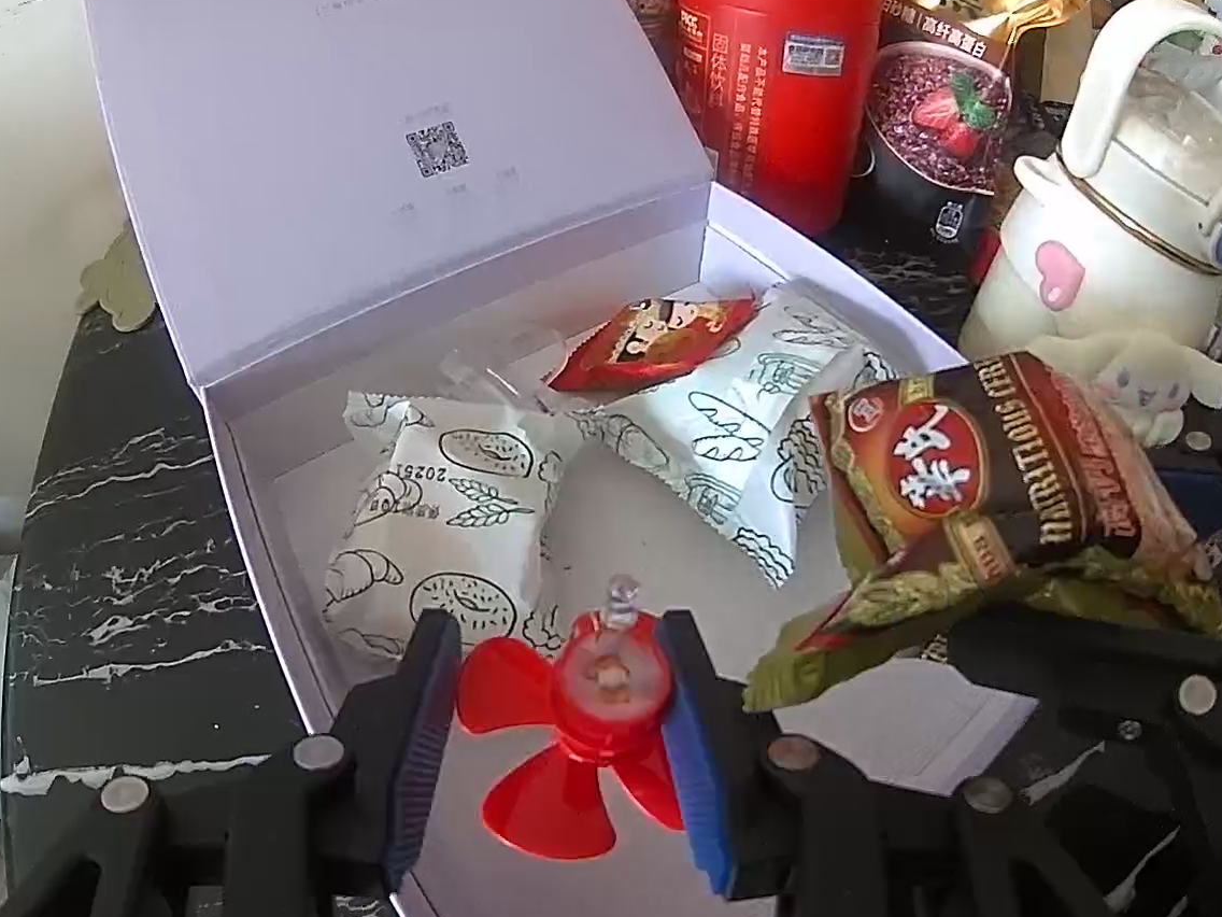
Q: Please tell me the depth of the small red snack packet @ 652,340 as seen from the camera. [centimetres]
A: around 23.8 centimetres
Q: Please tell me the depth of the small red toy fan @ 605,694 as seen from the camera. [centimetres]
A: around 9.6 centimetres
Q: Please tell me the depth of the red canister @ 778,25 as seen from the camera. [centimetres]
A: around 23.3 centimetres
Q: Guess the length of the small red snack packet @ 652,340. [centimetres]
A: around 8.3 centimetres
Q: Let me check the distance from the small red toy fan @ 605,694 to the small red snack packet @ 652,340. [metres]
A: around 0.164 metres
